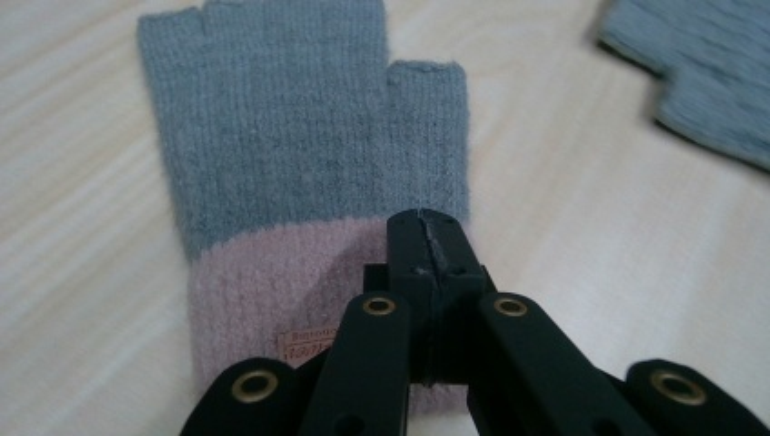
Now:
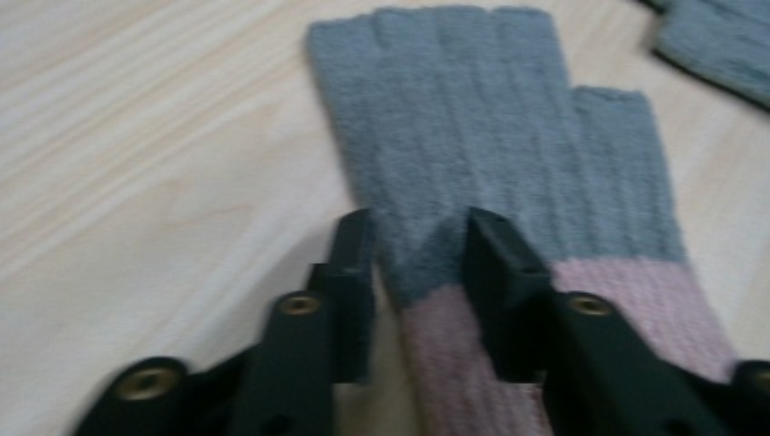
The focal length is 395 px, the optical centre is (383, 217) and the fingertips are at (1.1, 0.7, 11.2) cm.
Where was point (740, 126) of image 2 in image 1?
[750, 195]
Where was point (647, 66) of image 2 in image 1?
[650, 138]
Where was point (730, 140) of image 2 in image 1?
[743, 212]
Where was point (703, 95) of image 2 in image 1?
[710, 165]
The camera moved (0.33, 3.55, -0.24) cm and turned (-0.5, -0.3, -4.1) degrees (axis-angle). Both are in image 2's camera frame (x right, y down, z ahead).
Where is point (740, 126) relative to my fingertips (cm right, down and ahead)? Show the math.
Match in image 1: (750, 195)
Lens distortion: small
Without the rotation = (750, 195) rotated by (0.5, 0.3, 4.1) degrees = (755, 218)
Shift in y = 218 - 126 = 92 px
Pixels from centre = 218 - 217 = 1 px
Depth = (focal length * move down - pixels from centre * move ahead) / shift = (395 * 3.55 - 1 * (-0.24)) / 92 = (1402.25 - (-0.24)) / 92 = 1402.49 / 92 = 15.2 cm
Right of the camera: about 13.9 cm
Down from the camera: about -3.5 cm
From the fingertips = (right, down, depth) - fingertips = (13.9, -3.5, 15.2) - (1.1, 0.7, 11.2) = (12.8, -4.2, 4.0) cm
Between the fingers? no
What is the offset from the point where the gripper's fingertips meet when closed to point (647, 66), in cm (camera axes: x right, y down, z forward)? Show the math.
Match in image 1: (650, 138)
Lens distortion: small
Without the rotation = (650, 138) rotated by (0.5, 0.3, 4.1) degrees = (659, 154)
Shift in y = 154 - 66 = 88 px
Pixels from centre = 154 - 217 = -63 px
Depth = (focal length * move down - pixels from centre * move ahead) / shift = (395 * 3.55 - (-63) * (-0.24)) / 88 = (1402.25 - 15.12) / 88 = 1387.13 / 88 = 15.8 cm
Right of the camera = (x - centre x) * depth / focal length = (647 - 383) * 15.8 / 395 = 10.6 cm
Down from the camera = (y - centre y) * depth / focal length = (66 - 217) * 15.8 / 395 = -6.0 cm
From the fingertips = (right, down, depth) - fingertips = (10.6, -6.0, 15.8) - (1.1, 0.7, 11.2) = (9.5, -6.7, 4.6) cm
Between the fingers? no
